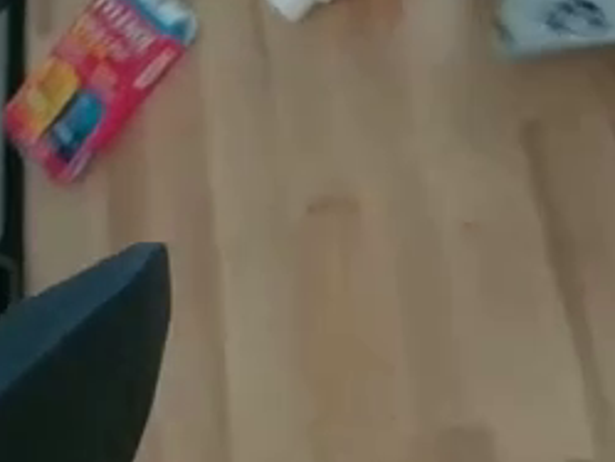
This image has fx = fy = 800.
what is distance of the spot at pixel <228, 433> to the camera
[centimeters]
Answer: 43.1 cm
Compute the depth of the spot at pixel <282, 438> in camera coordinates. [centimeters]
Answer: 41.6 cm
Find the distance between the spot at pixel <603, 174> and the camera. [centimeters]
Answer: 36.6 cm
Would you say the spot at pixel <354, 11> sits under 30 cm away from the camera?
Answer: nope
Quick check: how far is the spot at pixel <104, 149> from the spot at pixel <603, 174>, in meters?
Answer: 0.307 m
